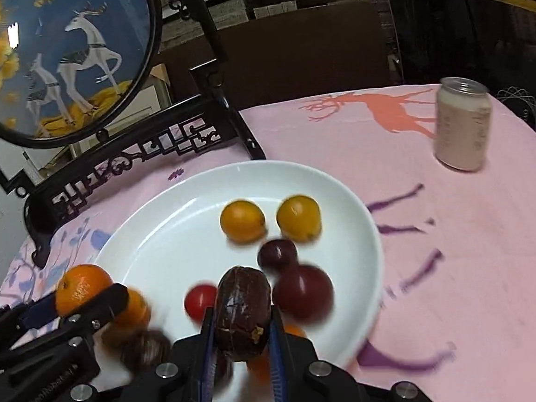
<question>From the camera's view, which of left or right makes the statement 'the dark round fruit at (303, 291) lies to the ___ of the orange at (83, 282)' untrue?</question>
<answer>left</answer>
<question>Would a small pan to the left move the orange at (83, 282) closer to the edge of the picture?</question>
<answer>no</answer>
